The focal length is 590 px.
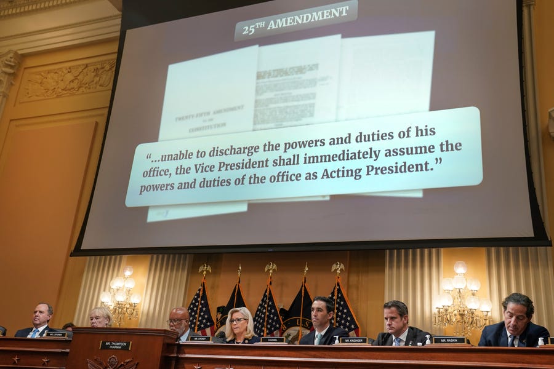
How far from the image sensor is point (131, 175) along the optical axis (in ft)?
20.1

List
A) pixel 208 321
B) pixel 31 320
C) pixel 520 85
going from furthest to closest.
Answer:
pixel 31 320
pixel 208 321
pixel 520 85

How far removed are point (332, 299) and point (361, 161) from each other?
1.32m

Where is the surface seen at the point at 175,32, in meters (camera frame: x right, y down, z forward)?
(-1.15, -1.73, 6.69)

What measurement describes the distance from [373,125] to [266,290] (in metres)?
1.88

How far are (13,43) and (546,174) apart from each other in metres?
7.47

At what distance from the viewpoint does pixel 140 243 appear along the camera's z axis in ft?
18.9

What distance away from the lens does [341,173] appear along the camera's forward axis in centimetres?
510

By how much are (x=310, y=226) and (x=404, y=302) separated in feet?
3.64

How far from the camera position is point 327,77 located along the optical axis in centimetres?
555

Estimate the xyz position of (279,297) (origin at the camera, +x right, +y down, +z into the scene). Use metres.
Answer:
(0.03, 1.11, 5.77)

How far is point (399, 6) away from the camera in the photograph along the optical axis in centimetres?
552

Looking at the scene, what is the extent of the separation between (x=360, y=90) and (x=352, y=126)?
0.39m

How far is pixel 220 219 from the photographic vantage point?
18.1 ft

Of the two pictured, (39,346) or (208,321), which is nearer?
(39,346)

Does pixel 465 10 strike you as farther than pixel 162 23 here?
No

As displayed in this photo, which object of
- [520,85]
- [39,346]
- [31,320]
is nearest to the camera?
[39,346]

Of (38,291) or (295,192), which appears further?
(38,291)

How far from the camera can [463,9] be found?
5.24 meters

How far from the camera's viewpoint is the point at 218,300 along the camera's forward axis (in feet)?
19.7

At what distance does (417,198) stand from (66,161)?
4.73 meters

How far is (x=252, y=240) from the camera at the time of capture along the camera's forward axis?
5320 mm

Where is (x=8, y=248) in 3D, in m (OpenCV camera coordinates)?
(-3.33, 0.80, 7.32)
